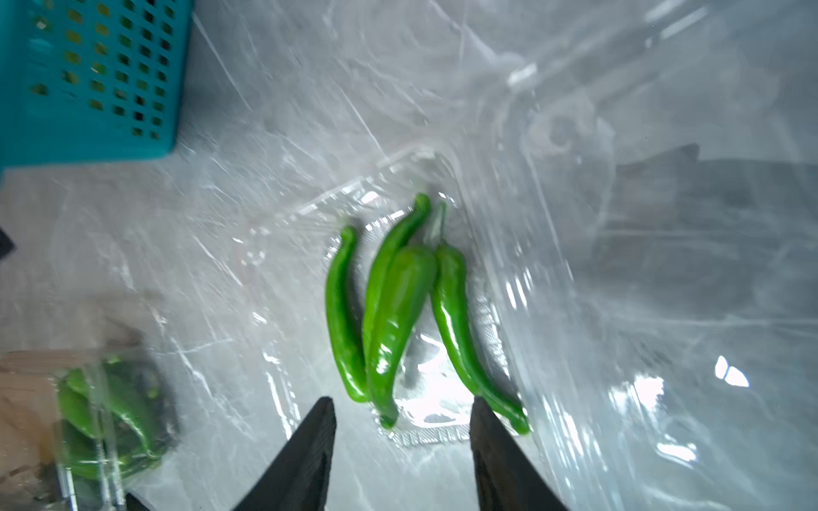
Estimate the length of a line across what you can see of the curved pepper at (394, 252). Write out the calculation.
Physical span ≈ 8.1 cm
Endpoints: (362, 329), (419, 193)
Apparent span = √((419 - 362)² + (329 - 193)²) = 147 px
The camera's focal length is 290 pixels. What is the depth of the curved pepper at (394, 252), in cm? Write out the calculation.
Distance from the camera = focal length × physical span / apparent span = 290 × 8.1 / 147 = 16.0 cm
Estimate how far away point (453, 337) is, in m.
0.15
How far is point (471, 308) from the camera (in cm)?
17.0
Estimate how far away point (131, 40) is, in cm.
19.5
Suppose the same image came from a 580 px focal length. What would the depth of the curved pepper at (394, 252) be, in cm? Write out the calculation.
Distance from the camera = focal length × physical span / apparent span = 580 × 8.1 / 147 = 32.0 cm
